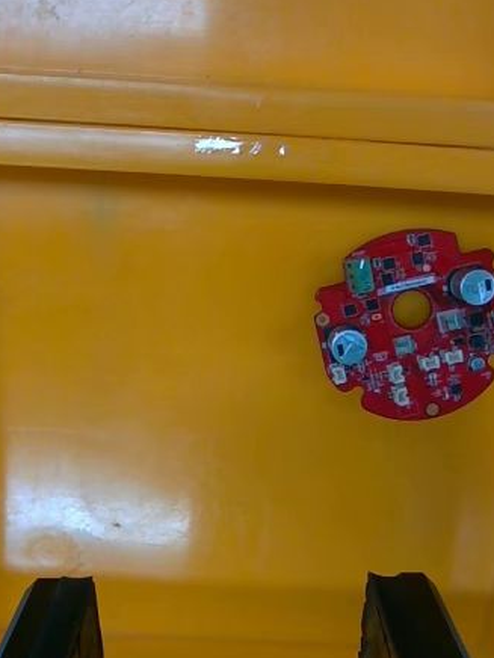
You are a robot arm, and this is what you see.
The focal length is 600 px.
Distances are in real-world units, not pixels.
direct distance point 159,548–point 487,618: 19 cm
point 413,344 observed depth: 28 cm
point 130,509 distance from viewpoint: 32 cm
